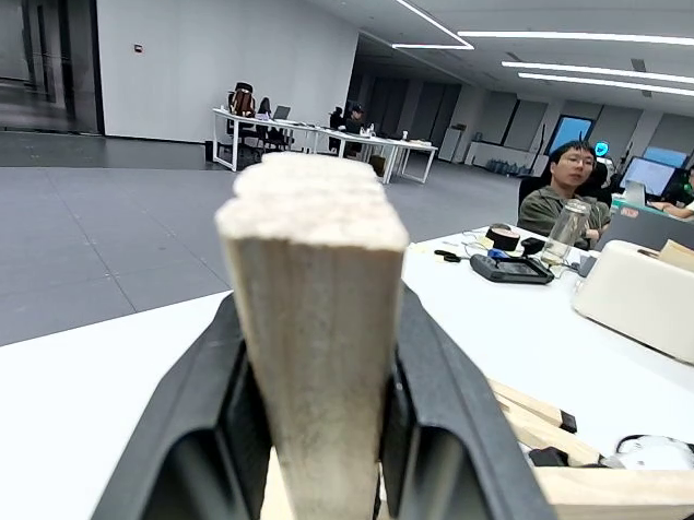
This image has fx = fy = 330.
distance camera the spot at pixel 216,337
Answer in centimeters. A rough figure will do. 6
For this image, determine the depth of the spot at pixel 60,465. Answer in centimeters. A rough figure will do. 27
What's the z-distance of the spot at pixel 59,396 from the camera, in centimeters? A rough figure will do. 33
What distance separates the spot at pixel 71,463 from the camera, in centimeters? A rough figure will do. 28
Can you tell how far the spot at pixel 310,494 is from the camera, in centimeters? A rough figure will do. 8
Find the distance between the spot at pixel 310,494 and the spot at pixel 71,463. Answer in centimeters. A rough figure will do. 33
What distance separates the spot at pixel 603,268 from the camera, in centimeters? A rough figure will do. 71
